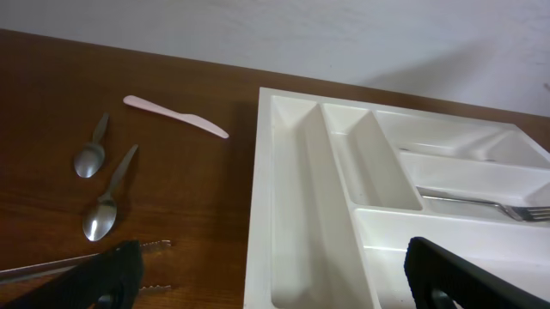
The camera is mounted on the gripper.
If I stand where the camera is, which way do I move my hand to go from the spoon at pixel x=98, y=222 to the fork at pixel x=522, y=214, left or right?
right

Setting something down next to the fork at pixel x=522, y=214 but not between the spoon at pixel x=98, y=222 and the fork at pixel x=522, y=214, which side of the fork at pixel x=522, y=214 should it go, right or left?
right

